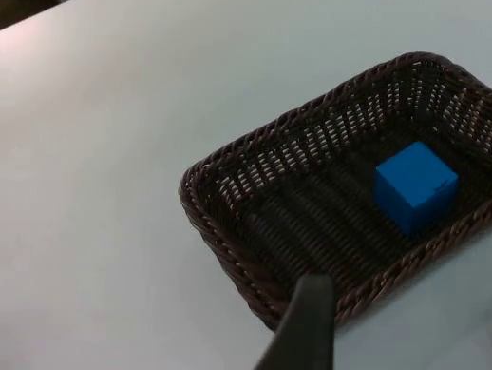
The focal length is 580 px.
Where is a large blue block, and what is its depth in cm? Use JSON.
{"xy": [413, 185], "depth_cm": 47.9}
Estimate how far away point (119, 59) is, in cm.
70.4
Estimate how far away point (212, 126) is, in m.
0.62
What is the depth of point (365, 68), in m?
0.67
